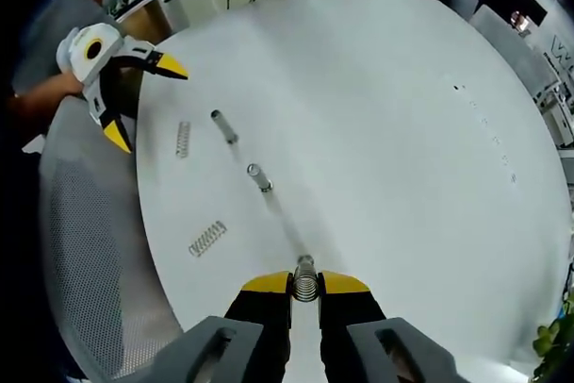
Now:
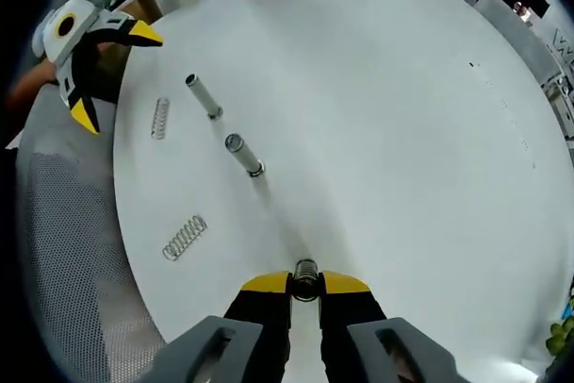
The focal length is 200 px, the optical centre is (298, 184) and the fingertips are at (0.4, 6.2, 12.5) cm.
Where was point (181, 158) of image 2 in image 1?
[204, 175]
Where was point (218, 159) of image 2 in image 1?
[235, 178]
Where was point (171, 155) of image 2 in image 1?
[193, 172]
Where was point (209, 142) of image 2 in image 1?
[227, 163]
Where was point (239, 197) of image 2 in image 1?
[253, 209]
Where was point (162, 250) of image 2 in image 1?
[188, 248]
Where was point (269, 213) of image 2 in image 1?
[277, 221]
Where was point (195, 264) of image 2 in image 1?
[216, 259]
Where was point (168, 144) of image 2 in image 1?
[190, 162]
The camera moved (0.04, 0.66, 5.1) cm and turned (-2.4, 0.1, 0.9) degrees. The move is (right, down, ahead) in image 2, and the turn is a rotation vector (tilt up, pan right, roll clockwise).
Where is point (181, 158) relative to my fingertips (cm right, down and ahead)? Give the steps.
Same point in image 1: (204, 175)
Lens distortion: too large to triangulate
Depth by eye ≈ 17.3 cm
Right of the camera ≈ -11.7 cm
Down from the camera ≈ -2.6 cm
Offset = (right, down, depth) − fingertips = (-11.7, -2.6, 17.3) − (0.4, 6.2, 12.5) = (-12.1, -8.8, 4.8) cm
Is that point where the fingertips would close? no
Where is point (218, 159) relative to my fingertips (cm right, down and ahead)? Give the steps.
Same point in image 1: (235, 178)
Lens distortion: too large to triangulate
Depth by eye ≈ 17.0 cm
Right of the camera ≈ -7.3 cm
Down from the camera ≈ -2.3 cm
Offset = (right, down, depth) − fingertips = (-7.3, -2.3, 17.0) − (0.4, 6.2, 12.5) = (-7.7, -8.5, 4.5) cm
Is that point where the fingertips would close? no
